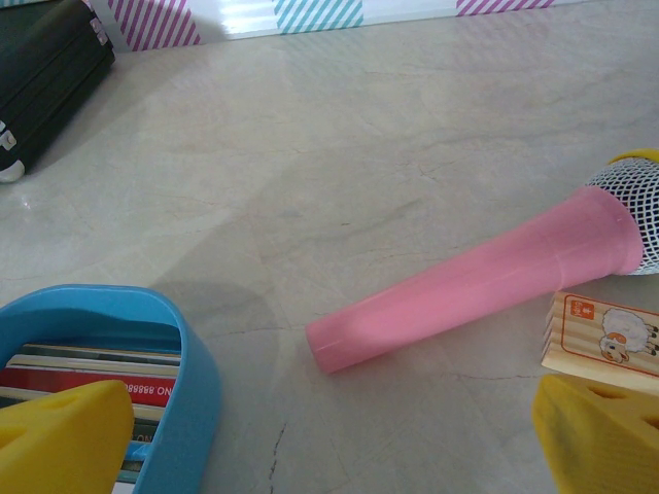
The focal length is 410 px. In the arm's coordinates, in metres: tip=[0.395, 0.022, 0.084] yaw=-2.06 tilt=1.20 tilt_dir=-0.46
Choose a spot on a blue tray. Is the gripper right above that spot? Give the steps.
Blue tray: pixel (127, 318)
Where the gripper would land: (351, 478)
Offset right in the picture ~ -0.093 m
Offset up in the picture ~ 0.059 m
Picture right, in the arm's axes = (cos(yaw), sin(yaw)) = (cos(-2.06), sin(-2.06)) = (-0.470, -0.883)
Picture up, in the arm's axes = (-sin(yaw), cos(yaw)) = (0.883, -0.470)
Move = offset right * picture right + offset up * picture up = -0.093 * (-0.470, -0.883) + 0.059 * (0.883, -0.470) = (0.096, 0.054) m
Goal = tip + move = (0.395, 0.022) + (0.096, 0.054) = (0.491, 0.076) m
Distance to move = sqrt(0.096**2 + 0.054**2) = 0.110 m
Lined up (within 0.02 m)? 0.110 >= 0.02, so no
